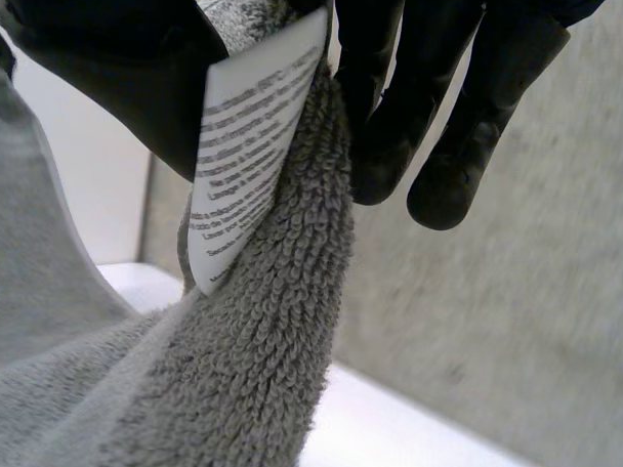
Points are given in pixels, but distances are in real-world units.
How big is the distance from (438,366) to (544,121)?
35.7 cm

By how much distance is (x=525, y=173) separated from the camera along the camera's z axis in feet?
1.664

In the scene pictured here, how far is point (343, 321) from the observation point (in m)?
0.674

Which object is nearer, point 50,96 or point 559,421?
point 559,421

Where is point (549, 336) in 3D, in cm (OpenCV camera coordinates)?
(29.5, 12.8, 49.7)

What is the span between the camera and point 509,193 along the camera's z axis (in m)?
0.518

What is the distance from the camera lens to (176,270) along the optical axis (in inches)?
36.77

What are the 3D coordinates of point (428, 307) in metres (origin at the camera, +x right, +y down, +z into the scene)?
(0.170, 0.108, 0.586)

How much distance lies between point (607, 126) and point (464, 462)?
435 mm

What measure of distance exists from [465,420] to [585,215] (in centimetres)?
31.5

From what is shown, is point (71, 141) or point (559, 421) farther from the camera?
point (71, 141)

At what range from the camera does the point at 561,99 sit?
482 mm

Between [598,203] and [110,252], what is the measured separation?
3.053 feet

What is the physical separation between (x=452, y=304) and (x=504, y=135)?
0.237 meters

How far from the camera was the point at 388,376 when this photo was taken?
2.057 feet

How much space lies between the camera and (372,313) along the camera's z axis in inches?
25.22

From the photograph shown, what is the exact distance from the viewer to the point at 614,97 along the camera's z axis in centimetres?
45.2

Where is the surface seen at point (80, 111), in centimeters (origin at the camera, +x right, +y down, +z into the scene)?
(-47.0, -24.9, 81.3)

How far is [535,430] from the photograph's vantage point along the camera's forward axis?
50.9 cm

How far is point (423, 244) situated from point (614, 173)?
0.788 ft

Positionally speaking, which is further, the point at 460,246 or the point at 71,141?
the point at 71,141
